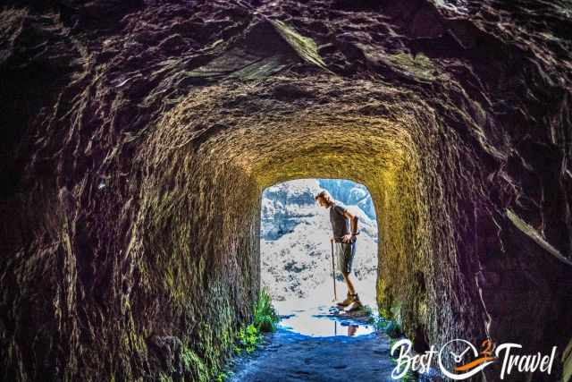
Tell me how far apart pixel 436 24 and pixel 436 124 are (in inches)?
49.8

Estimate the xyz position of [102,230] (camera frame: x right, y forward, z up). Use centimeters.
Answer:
(-107, 230, -23)

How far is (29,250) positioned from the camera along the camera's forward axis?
1686 millimetres

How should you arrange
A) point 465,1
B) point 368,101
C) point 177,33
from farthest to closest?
point 368,101 → point 177,33 → point 465,1

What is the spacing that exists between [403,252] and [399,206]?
67 centimetres

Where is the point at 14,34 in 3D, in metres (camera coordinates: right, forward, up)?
(-0.98, 1.42, 0.56)

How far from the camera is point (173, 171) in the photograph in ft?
10.7

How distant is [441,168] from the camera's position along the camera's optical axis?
3135 millimetres

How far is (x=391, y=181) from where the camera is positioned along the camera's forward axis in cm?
592

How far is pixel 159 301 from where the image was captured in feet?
10.2

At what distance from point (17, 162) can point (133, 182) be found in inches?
39.7

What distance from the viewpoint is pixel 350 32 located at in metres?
2.01

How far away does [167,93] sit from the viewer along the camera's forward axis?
2539 millimetres

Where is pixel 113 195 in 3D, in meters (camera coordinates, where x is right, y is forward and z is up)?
(-1.04, 2.40, -0.03)

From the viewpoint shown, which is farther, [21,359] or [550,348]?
[550,348]

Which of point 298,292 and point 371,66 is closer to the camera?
point 371,66

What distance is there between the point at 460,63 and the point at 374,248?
19.4 m

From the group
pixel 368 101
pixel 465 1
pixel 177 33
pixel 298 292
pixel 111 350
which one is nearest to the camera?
pixel 465 1

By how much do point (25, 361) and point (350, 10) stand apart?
205 cm

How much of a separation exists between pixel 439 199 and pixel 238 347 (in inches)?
137

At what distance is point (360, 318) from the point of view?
832 centimetres

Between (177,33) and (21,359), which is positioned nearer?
(21,359)

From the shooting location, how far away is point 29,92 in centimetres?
164
